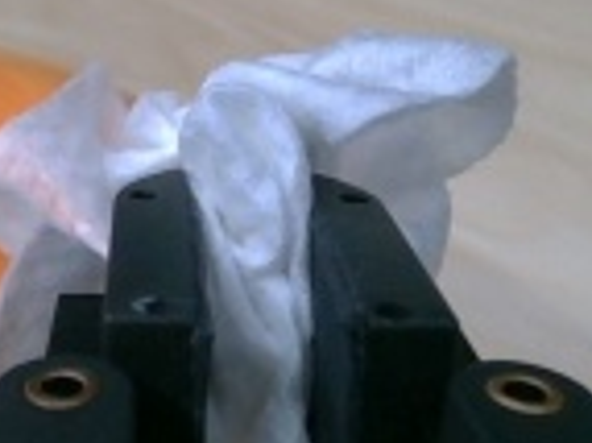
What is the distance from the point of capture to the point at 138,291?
0.075 meters

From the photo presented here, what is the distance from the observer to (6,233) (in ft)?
0.343

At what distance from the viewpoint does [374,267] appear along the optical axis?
81 millimetres

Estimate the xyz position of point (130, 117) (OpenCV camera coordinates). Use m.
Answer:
(-0.022, -0.014, 0.115)

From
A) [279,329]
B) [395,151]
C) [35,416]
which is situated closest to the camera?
[35,416]

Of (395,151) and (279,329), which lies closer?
(279,329)

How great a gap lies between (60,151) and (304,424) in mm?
44

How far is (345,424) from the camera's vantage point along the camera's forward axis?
7.6cm

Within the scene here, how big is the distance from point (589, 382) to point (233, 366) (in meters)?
0.113

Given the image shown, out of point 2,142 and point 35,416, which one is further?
point 2,142

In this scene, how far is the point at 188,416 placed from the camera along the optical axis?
0.073m

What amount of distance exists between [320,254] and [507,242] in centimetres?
12.6

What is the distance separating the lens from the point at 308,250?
9.1cm

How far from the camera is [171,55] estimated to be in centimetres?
28.1

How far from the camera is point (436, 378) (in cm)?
7.4

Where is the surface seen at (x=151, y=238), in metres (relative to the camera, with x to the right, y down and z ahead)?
(-0.014, 0.002, 0.083)

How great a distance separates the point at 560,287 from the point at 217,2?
15.4 cm

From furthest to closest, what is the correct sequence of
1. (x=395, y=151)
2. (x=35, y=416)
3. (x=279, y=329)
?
1. (x=395, y=151)
2. (x=279, y=329)
3. (x=35, y=416)

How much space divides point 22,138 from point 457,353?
5.8cm

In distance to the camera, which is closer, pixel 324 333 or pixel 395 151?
pixel 324 333

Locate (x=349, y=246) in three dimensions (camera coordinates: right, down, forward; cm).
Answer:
(0.5, 0.2, 8.5)

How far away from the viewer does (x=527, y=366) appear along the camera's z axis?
74mm
